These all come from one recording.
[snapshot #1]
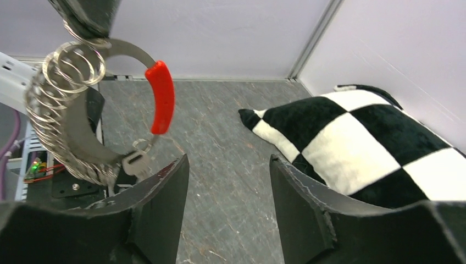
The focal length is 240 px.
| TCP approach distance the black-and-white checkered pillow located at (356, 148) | 20 cm |
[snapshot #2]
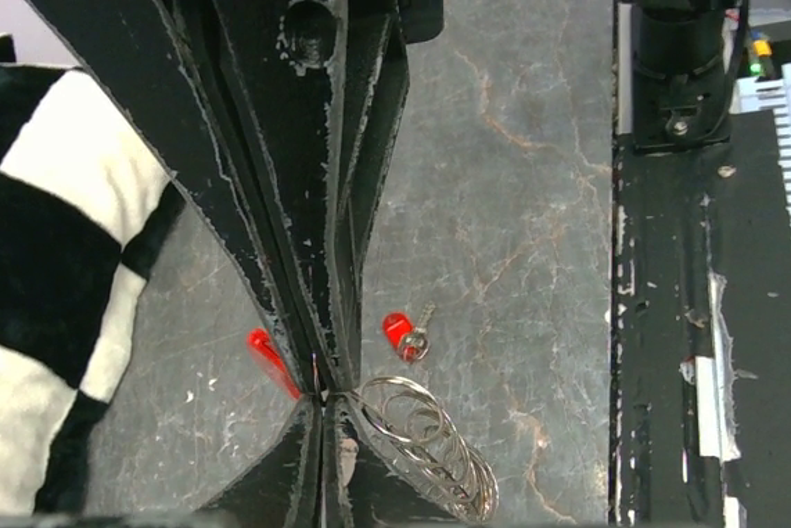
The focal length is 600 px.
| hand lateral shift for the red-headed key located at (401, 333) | Right by 6 cm |
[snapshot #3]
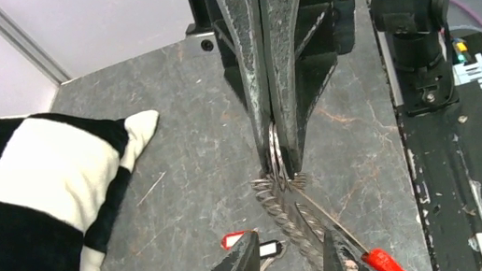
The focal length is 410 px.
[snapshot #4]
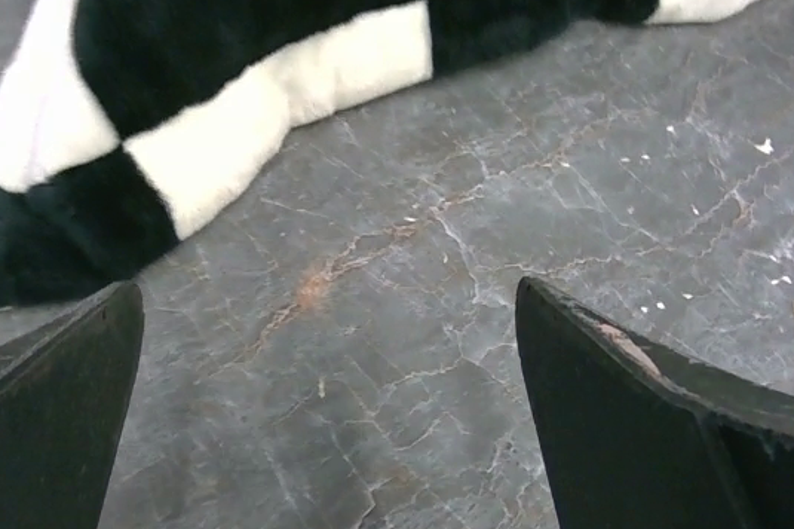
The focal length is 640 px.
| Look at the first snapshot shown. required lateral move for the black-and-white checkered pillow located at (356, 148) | Right |
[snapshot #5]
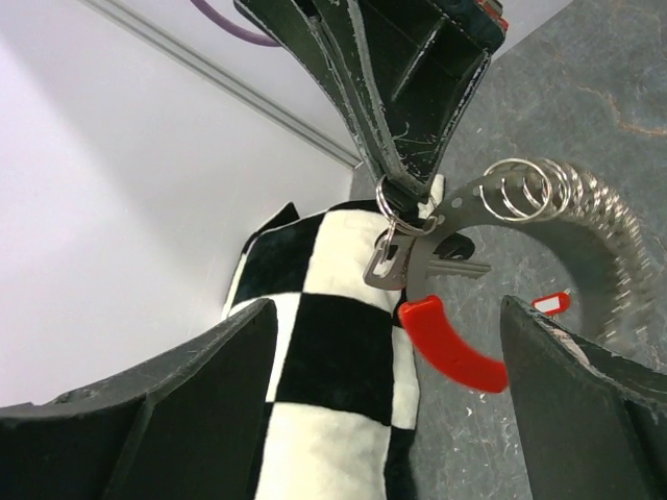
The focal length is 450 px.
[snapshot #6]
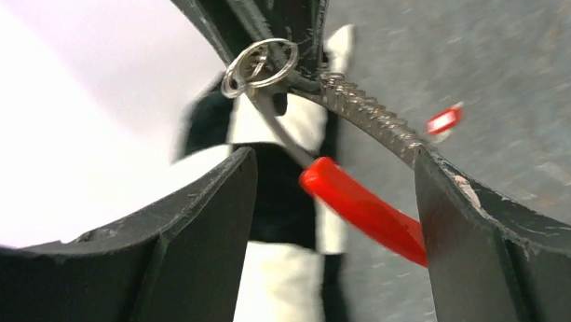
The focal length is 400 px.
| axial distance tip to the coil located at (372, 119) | 3 cm |
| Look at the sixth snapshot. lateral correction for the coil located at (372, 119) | Right |
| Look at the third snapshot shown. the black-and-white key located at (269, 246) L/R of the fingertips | Left |
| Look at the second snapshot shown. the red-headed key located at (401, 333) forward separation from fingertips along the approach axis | 23 cm |
